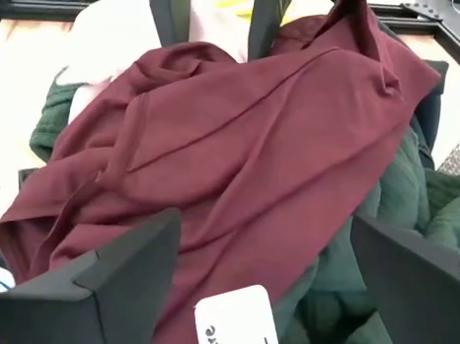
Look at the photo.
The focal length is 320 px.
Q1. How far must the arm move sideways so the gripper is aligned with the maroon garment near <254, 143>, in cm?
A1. left 0.1

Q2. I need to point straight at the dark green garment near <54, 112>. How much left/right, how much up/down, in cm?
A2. left 12.2, up 2.5

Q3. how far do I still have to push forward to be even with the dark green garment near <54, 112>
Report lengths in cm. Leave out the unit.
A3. 10.3

